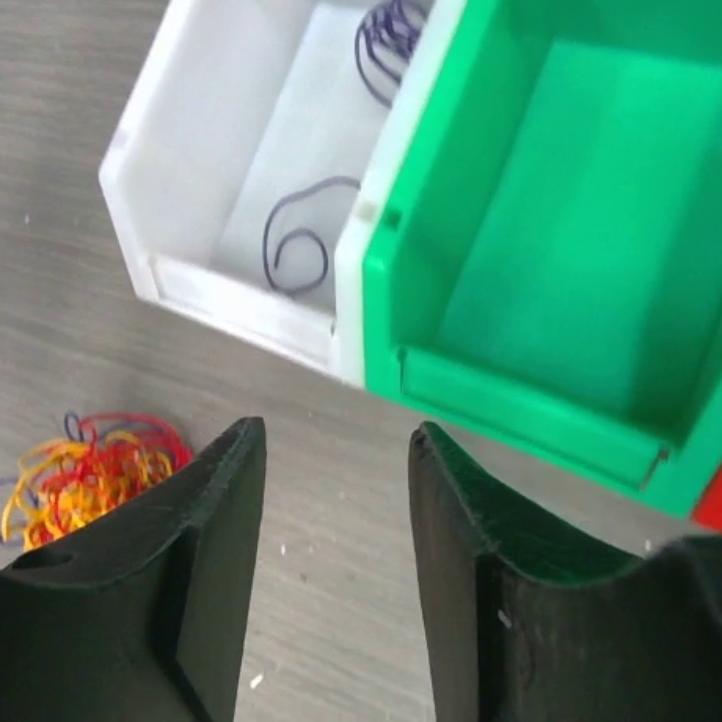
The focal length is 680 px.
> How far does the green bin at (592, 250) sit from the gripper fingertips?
The fingertips are 0.169 m from the green bin at (592, 250).
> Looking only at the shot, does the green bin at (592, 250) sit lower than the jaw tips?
No.
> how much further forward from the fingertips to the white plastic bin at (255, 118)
It's 0.213 m.
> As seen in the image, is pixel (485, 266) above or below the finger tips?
In the image, pixel (485, 266) is above the finger tips.
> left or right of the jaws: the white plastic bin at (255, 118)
Left!
